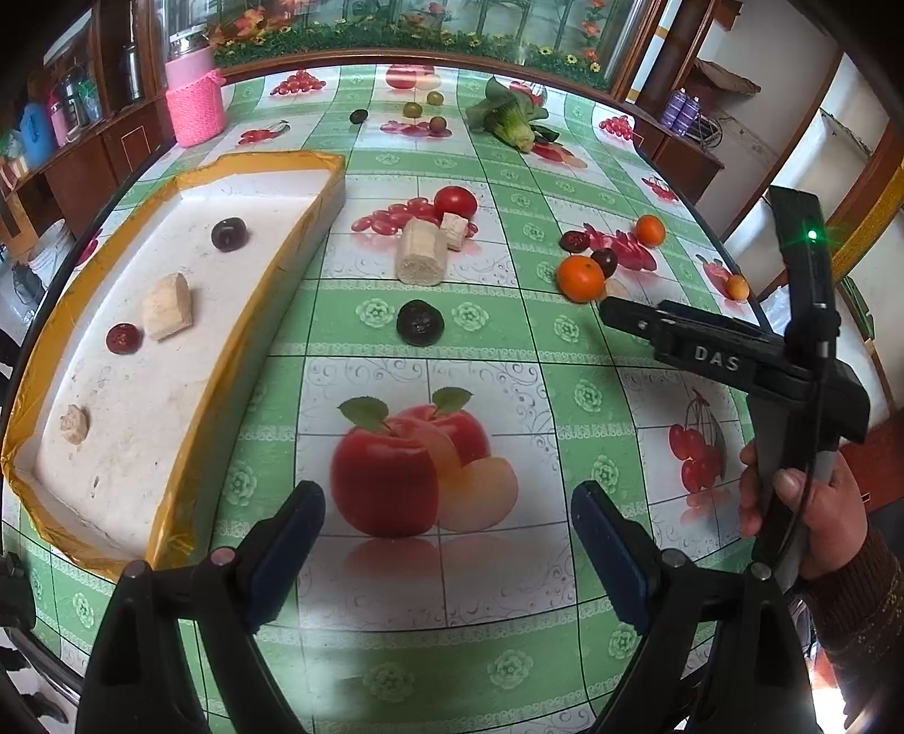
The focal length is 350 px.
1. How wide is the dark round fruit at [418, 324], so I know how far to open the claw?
2.6 cm
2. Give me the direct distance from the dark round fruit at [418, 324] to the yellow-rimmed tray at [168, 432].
15.3 cm
